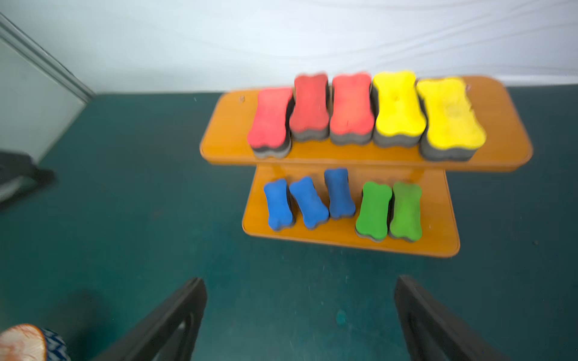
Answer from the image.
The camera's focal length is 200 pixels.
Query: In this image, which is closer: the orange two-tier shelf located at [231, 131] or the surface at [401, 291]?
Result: surface at [401, 291]
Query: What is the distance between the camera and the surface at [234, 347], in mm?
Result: 255
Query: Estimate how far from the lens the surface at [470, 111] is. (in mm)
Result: 162
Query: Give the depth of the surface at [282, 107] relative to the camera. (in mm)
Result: 207
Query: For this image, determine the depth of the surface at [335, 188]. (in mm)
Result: 300
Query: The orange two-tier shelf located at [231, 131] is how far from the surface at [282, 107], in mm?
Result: 65
